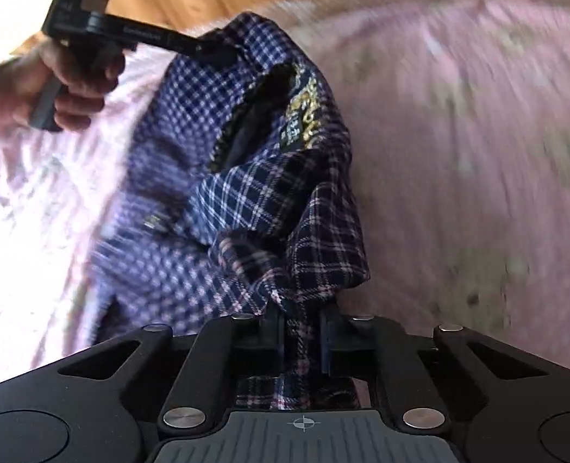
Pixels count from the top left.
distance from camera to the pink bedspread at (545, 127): 25.6 centimetres
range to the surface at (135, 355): 7.9 centimetres
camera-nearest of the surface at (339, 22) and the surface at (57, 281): the surface at (57, 281)
